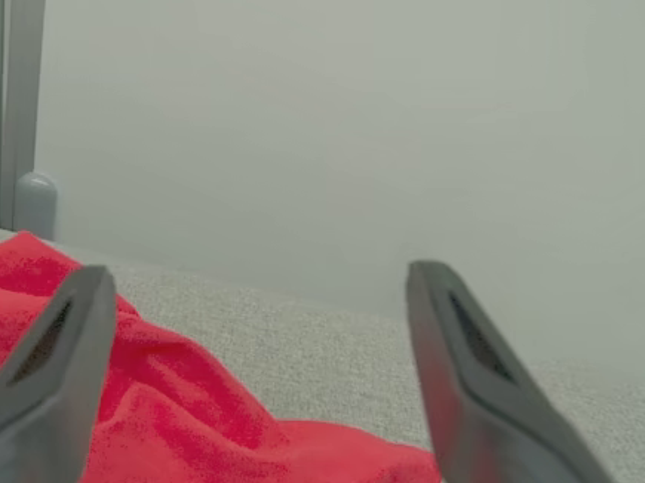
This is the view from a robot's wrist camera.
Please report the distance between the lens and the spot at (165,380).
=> 22.9 cm
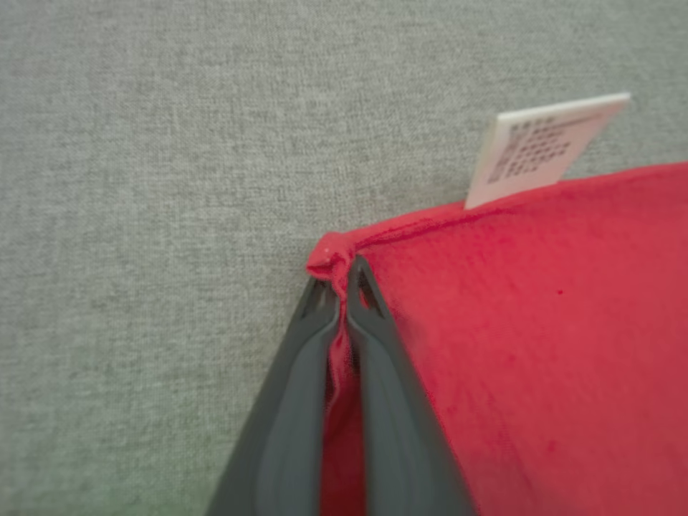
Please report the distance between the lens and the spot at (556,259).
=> 9.6 cm
